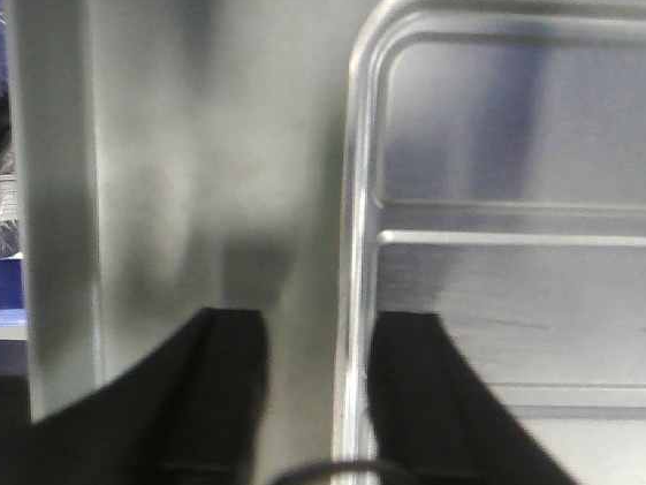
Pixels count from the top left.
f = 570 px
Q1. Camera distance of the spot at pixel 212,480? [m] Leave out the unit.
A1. 0.08

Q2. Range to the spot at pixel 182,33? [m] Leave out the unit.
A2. 0.13

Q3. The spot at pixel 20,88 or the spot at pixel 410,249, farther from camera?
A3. spot at pixel 410,249

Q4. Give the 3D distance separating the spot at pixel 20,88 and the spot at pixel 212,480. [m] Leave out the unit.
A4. 0.09

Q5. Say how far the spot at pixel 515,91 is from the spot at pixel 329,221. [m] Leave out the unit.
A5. 0.05

